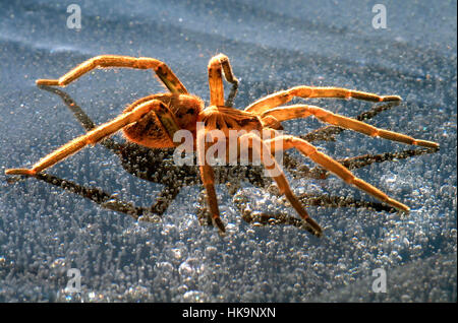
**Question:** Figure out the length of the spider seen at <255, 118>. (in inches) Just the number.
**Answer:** 3.3

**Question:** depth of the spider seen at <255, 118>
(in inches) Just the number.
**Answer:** 6.1

